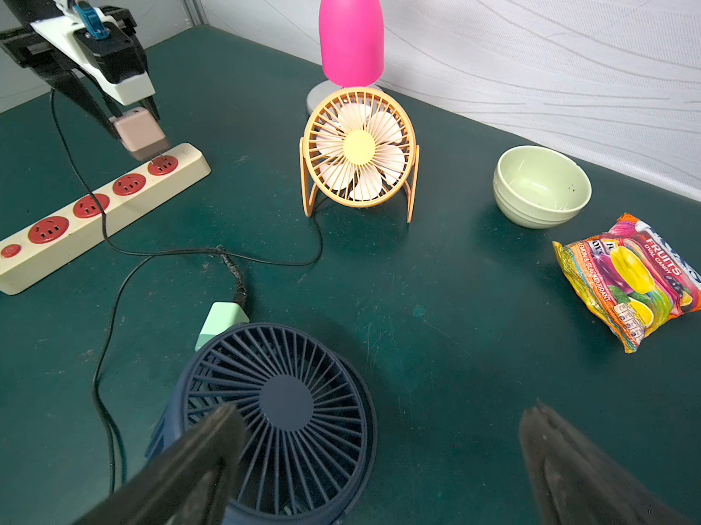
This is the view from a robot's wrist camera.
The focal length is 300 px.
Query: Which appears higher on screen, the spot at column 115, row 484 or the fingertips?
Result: the fingertips
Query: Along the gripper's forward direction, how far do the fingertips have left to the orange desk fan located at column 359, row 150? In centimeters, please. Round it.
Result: around 31 centimeters
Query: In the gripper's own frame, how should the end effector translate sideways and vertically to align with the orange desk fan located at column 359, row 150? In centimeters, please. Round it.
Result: left: 2 centimeters and up: 4 centimeters
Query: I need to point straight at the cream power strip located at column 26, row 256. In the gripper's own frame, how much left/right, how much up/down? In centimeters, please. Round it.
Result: left: 38 centimeters and down: 5 centimeters
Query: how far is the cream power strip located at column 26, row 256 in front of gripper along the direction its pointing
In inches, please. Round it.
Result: around 9 inches
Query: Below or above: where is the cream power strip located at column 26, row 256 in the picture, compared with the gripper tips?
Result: above
